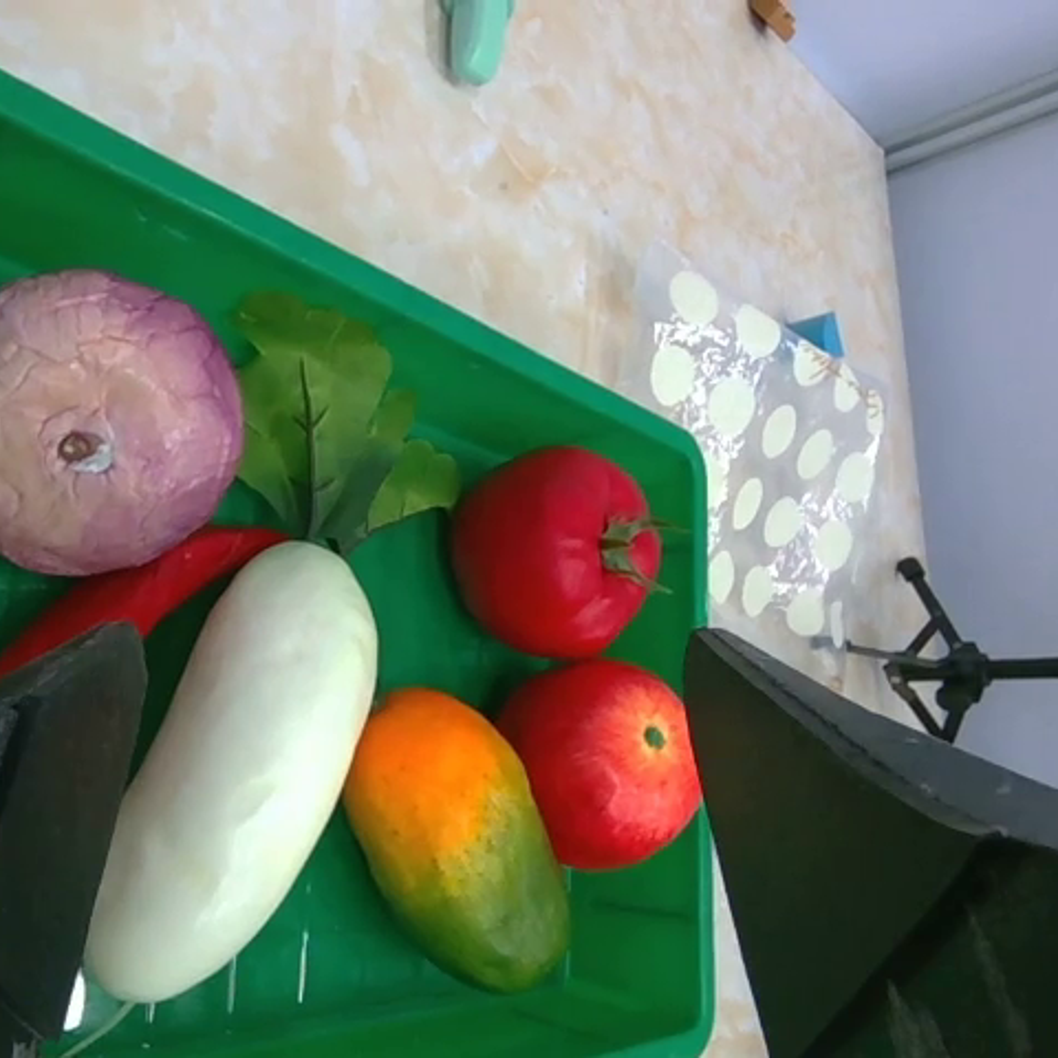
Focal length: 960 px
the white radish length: 12.6 cm
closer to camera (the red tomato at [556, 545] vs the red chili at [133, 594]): the red chili
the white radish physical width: 4.9 cm
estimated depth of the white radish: 23.7 cm
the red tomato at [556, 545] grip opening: 7.7 cm
